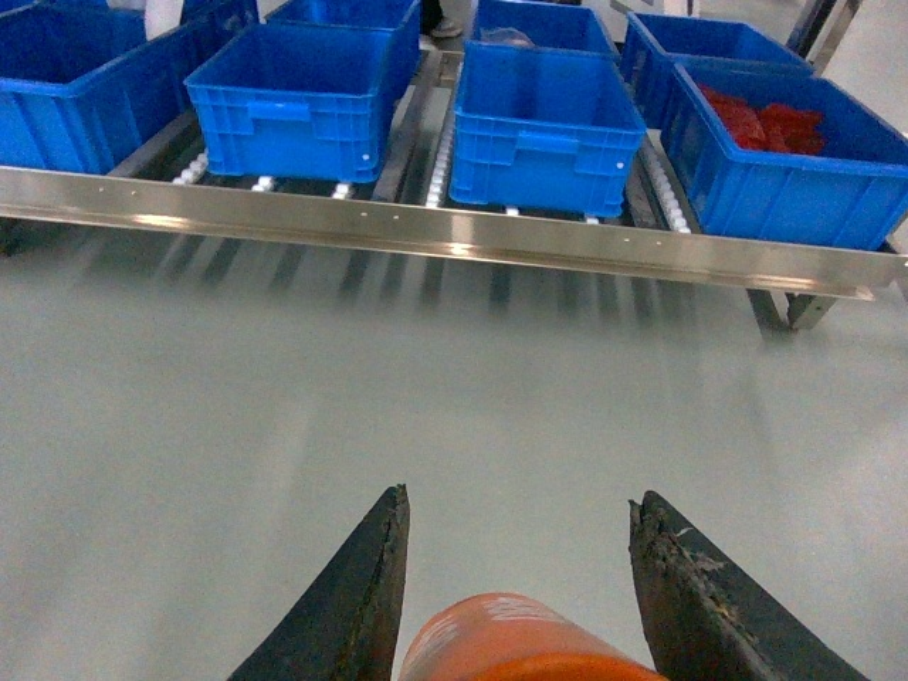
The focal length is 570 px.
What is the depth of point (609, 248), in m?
1.01
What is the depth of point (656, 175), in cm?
119.4
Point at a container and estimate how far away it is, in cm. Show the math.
Location: (518, 149)
Endpoints: (455, 121), (642, 138)
Apparent size = √((642 - 455)² + (138 - 121)²) = 188 px
Real size ≈ 31.1 cm
Depth = focal length × real size / apparent size = 570 × 31.1 / 188 = 94.3 cm
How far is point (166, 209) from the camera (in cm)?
101.9
